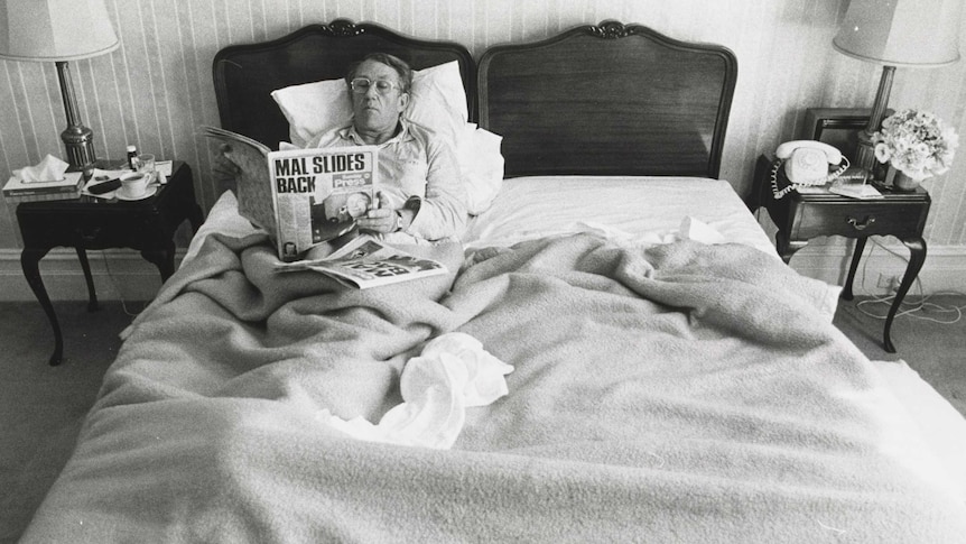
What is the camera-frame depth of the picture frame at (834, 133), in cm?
264.1
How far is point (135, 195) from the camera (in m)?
2.41
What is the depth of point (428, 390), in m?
1.51
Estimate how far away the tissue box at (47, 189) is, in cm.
235.5
